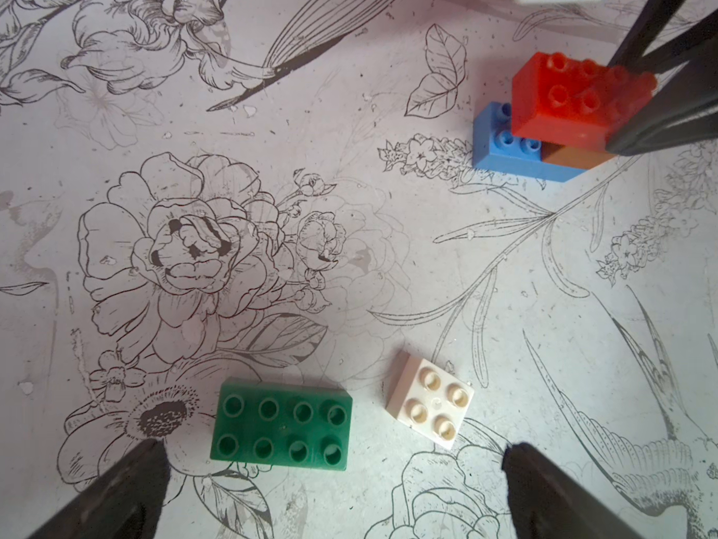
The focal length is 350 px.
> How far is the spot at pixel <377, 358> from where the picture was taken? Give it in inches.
roughly 7.8 inches
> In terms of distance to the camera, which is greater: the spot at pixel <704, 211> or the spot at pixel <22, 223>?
the spot at pixel <704, 211>
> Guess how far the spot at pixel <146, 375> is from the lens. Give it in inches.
roughly 6.8 inches
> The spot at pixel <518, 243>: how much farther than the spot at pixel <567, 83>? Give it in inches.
roughly 2.0 inches
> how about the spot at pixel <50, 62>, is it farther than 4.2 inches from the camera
yes
